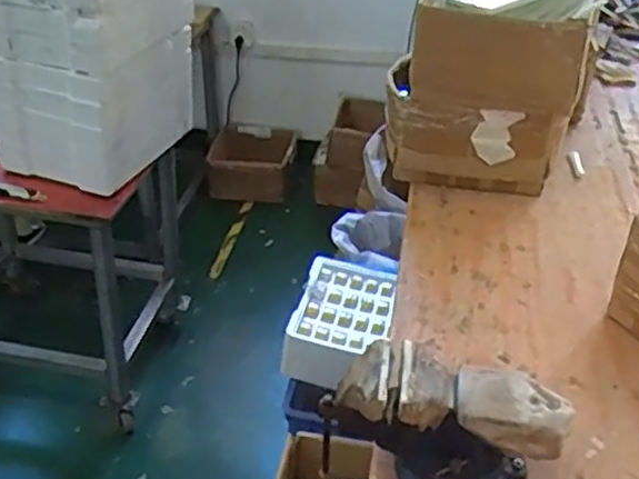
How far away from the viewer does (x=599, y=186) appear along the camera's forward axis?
59.58 inches

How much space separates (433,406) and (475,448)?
8.9 centimetres

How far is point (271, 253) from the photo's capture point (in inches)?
95.97

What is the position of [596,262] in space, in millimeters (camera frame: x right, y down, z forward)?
(489, 41, 1295)

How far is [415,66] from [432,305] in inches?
19.44

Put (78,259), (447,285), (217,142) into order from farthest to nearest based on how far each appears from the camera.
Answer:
(217,142) → (78,259) → (447,285)

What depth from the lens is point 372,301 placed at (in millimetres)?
1623

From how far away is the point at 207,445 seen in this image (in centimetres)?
188.8

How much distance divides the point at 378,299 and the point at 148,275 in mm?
745

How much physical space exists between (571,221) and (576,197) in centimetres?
9.1

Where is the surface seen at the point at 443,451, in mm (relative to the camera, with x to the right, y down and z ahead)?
(149, 254, 876)

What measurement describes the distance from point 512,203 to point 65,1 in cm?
92.0

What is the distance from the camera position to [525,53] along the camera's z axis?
4.348 ft

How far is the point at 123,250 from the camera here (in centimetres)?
218.5

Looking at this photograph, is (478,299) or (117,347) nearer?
(478,299)

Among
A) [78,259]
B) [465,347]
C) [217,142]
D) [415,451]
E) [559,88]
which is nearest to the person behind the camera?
[415,451]

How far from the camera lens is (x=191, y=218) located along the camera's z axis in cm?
252.1

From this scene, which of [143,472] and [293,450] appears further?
[143,472]

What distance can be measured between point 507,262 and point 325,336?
16.78 inches

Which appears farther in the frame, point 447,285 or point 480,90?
point 480,90

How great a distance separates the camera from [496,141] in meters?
1.42

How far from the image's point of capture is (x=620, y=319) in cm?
116.0

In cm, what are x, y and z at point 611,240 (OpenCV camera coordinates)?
(53.8, 0.2, 135.0)
